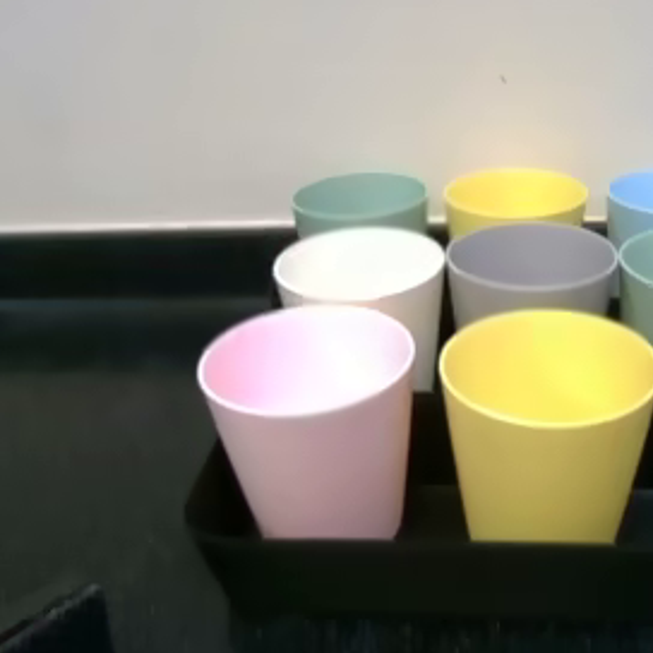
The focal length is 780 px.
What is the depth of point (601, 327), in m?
0.284
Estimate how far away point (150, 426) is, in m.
0.401
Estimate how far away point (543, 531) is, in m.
0.265
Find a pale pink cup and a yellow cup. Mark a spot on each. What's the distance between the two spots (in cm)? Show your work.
Pale pink cup: pixel (303, 373), depth ≈ 29.9 cm
Yellow cup: pixel (548, 373), depth ≈ 30.1 cm
Offset in the image plane ≈ 9.4 cm
Depth offset = 30.1 - 29.9 = 0.2 cm
Straight-line distance = √(offset in the image plane² + depth offset²) = √(9.4² + 0.2²) = 9.4 cm
